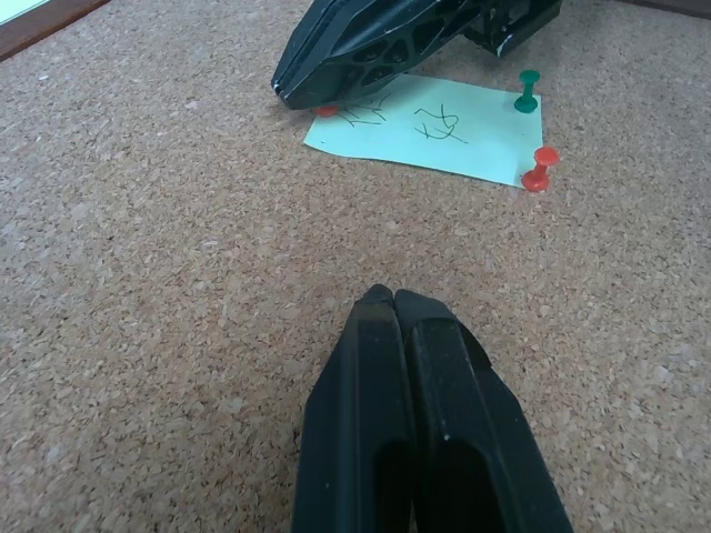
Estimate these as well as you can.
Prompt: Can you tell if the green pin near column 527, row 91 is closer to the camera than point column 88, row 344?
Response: no

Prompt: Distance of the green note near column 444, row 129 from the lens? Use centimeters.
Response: 14.8 centimeters

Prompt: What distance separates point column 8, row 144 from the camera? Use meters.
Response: 0.137 meters

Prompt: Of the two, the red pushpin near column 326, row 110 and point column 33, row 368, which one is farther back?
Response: the red pushpin near column 326, row 110

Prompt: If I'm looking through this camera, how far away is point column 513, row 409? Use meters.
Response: 0.067 meters

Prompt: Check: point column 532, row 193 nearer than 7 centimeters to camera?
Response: no

